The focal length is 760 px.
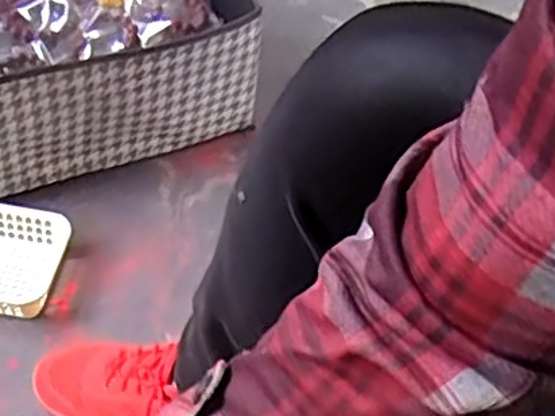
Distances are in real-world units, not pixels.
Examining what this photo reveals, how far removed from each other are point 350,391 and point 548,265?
0.113 metres

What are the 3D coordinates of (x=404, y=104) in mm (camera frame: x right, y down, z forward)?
(62, -51, 400)

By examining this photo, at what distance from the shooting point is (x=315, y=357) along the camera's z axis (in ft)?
1.147

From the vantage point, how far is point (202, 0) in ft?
3.333

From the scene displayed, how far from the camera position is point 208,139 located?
101.0 cm

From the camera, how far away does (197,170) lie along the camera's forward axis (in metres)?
0.994

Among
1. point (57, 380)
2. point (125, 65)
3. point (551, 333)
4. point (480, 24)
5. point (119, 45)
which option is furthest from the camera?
point (119, 45)

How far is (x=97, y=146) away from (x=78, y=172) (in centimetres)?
5.3

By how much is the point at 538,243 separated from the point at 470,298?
42 millimetres

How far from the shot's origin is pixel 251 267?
51.0cm

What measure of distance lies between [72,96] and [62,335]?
0.868ft

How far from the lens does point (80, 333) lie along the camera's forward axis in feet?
2.582

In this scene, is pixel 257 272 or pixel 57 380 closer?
pixel 257 272

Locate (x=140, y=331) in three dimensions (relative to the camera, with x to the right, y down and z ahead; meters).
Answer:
(-0.148, 0.134, 0.810)

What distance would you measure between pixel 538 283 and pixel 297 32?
1.025 meters

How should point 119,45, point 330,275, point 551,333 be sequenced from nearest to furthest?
1. point 551,333
2. point 330,275
3. point 119,45

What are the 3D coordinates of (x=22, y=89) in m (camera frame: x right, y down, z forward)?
(-0.270, -0.126, 0.786)

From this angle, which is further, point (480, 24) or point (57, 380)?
point (57, 380)

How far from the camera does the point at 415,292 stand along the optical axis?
12.44 inches

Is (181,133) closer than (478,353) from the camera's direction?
No

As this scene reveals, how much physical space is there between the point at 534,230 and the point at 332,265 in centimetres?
11.2

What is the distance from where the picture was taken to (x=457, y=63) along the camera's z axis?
398 mm

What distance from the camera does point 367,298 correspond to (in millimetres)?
348
